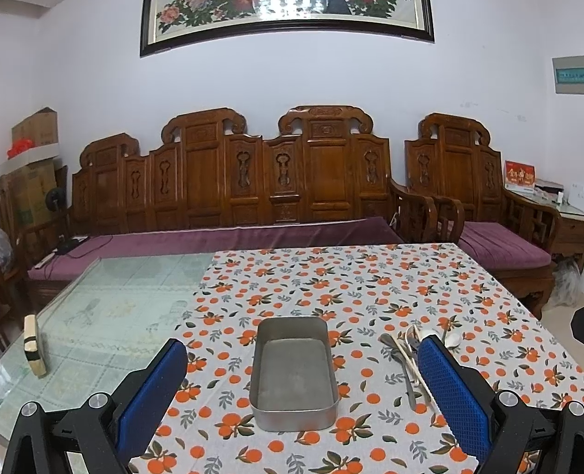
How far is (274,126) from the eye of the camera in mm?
1534

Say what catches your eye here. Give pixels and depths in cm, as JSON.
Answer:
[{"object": "metal tray", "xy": [295, 378], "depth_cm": 42.8}]

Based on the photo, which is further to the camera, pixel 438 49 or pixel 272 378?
pixel 438 49

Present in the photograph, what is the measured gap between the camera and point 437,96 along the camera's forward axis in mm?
1425

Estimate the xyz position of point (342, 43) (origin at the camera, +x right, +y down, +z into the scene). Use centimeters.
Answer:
(27.5, -113.6, 136.4)

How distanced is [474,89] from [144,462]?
7.177ft

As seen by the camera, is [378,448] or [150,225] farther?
[150,225]

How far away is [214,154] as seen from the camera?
5.055ft

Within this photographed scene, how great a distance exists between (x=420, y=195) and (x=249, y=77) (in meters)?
1.136

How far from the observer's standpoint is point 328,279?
28.97 inches

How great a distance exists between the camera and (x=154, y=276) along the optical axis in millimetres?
800

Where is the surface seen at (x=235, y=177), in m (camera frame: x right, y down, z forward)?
(-0.318, -0.336, 1.550)

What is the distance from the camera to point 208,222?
1573 mm

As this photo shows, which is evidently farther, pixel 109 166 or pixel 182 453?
pixel 109 166

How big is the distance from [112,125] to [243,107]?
92.1 cm

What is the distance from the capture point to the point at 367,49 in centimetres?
136.7

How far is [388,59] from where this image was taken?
1380mm

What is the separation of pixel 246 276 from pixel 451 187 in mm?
1365
